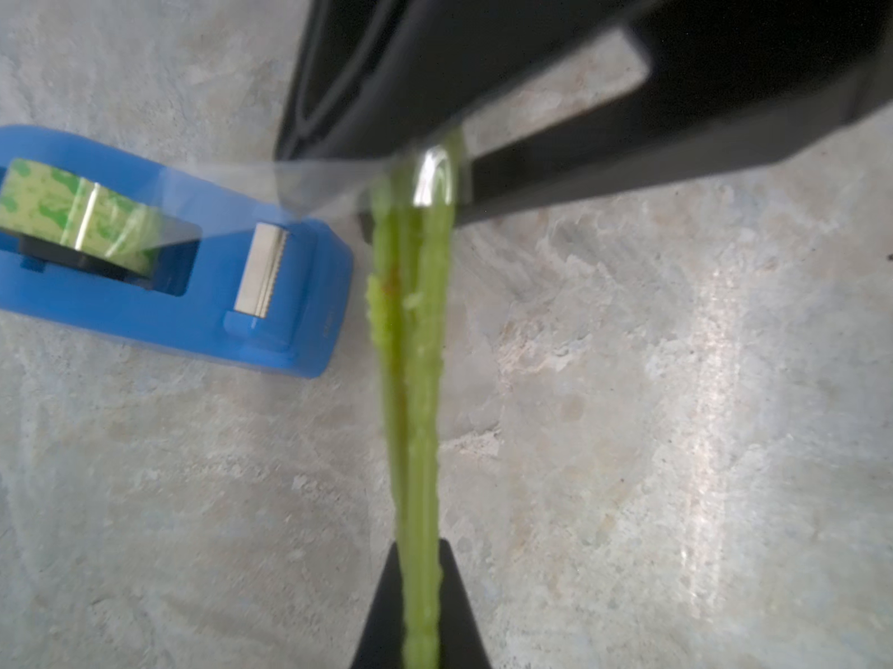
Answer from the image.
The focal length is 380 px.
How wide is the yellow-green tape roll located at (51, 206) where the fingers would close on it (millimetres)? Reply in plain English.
Edge to edge, the yellow-green tape roll located at (51, 206) spans 18 mm.

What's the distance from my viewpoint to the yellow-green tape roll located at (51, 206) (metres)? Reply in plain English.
The camera is separated from the yellow-green tape roll located at (51, 206) by 0.099 m.

